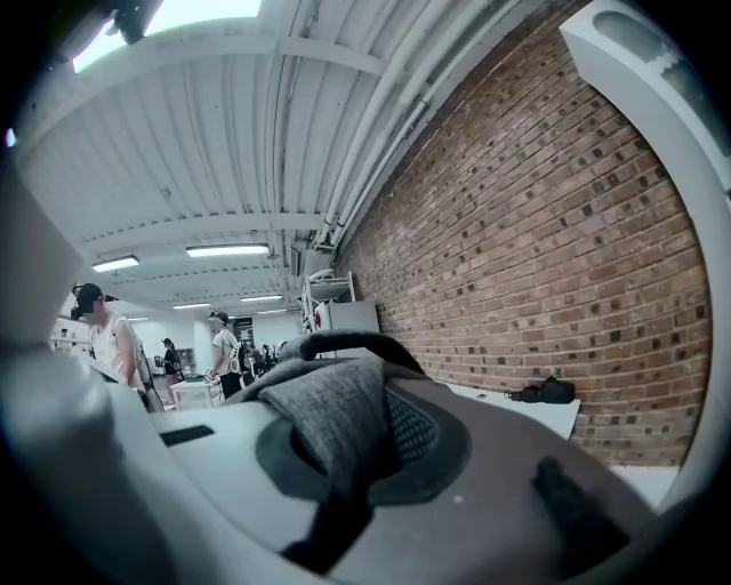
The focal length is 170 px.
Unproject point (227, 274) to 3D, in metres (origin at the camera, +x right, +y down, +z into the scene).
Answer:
(-3.317, -0.426, 3.380)

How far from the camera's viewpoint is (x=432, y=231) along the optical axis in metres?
1.100

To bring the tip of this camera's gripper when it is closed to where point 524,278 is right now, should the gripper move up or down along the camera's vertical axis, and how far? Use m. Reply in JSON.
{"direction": "up", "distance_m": 0.118}

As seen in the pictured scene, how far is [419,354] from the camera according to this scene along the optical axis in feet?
4.331

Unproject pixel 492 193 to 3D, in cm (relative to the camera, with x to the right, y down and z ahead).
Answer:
(62.0, -49.8, 68.5)

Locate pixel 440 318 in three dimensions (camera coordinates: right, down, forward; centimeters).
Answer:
(47.9, 17.1, 110.8)

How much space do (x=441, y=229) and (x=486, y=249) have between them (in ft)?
1.116

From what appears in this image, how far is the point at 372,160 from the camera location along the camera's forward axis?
1.211 m

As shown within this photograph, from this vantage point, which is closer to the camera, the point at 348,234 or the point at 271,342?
the point at 348,234

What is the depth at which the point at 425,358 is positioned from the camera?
1259 mm

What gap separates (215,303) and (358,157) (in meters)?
5.599

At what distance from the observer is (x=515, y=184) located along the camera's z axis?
571mm

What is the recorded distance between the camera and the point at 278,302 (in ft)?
15.824

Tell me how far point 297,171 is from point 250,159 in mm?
509

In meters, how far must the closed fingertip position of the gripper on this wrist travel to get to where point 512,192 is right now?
0.982

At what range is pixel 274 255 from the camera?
2.500 metres

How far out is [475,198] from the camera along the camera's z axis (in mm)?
778

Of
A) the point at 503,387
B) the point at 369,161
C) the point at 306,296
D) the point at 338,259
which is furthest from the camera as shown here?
the point at 338,259

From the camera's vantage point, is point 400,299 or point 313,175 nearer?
point 400,299

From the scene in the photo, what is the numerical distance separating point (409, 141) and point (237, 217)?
7.367 feet

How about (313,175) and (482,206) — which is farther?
(313,175)

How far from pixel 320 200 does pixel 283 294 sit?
129.33 inches

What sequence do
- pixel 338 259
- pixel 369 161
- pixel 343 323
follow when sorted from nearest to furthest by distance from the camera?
pixel 369 161 → pixel 343 323 → pixel 338 259

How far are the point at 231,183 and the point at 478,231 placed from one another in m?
2.409

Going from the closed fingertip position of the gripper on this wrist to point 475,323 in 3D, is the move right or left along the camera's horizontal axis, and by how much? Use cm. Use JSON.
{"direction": "right", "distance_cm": 60.0}

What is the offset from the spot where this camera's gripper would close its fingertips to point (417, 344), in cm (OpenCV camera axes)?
(39.8, 36.6, 123.3)

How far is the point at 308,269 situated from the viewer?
3420mm
